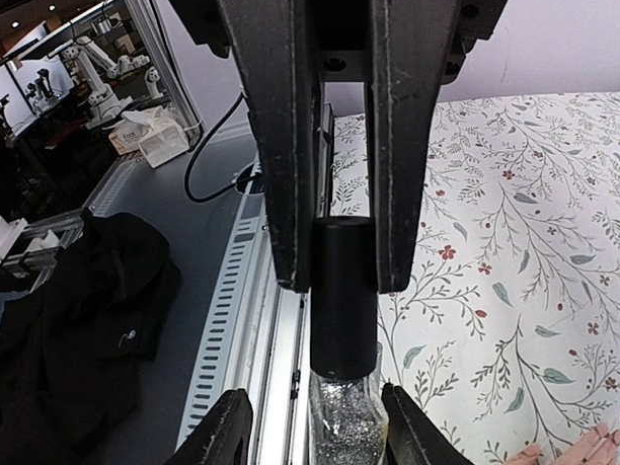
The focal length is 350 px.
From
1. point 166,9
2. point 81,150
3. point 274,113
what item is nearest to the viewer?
point 274,113

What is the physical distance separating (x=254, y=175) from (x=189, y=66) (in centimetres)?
30.2

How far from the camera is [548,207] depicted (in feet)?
1.16

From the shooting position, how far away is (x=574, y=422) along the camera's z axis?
19.6cm

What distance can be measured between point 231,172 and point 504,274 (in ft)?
1.48

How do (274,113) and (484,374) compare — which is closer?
(274,113)

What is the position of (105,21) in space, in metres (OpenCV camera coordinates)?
(-0.511, -0.527, 0.646)

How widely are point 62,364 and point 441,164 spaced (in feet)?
1.86

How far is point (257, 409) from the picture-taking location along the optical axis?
11.29 inches

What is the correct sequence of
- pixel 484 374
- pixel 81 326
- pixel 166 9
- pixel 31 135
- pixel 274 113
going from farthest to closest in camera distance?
1. pixel 31 135
2. pixel 166 9
3. pixel 81 326
4. pixel 484 374
5. pixel 274 113

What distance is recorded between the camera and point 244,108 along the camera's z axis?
689 millimetres

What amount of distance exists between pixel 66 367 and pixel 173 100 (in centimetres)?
55.2

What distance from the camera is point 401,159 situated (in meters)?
0.06

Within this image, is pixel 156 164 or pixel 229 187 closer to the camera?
pixel 229 187

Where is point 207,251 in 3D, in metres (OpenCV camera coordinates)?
(-0.139, 0.026, 0.454)

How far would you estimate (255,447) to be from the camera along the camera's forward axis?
0.26 m

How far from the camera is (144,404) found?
1.016ft

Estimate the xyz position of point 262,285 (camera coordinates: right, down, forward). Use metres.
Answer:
(-0.054, 0.060, 0.389)

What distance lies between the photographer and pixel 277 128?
0.06 m

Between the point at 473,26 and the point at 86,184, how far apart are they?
3.47 metres

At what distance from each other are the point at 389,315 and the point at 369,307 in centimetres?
26.8

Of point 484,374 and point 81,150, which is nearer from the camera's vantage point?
point 484,374

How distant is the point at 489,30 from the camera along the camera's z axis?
8.8 centimetres
